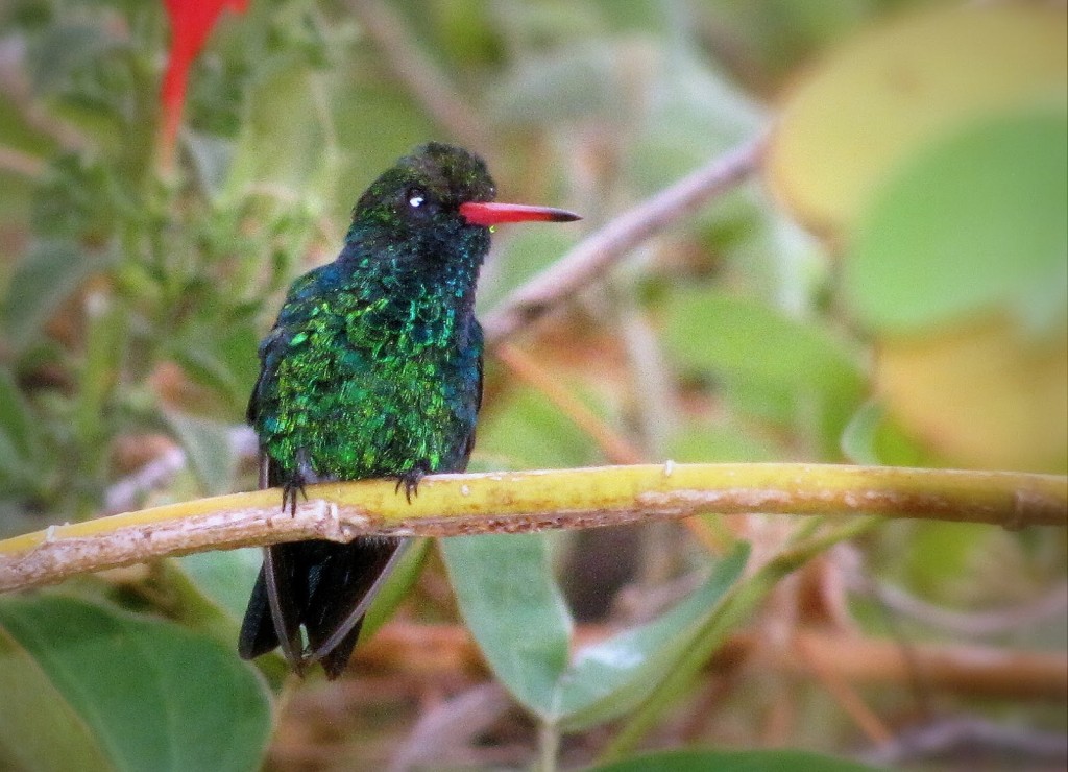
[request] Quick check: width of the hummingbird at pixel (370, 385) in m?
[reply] About 0.03 metres across.
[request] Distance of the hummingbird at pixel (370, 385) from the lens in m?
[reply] 0.25 metres or so.
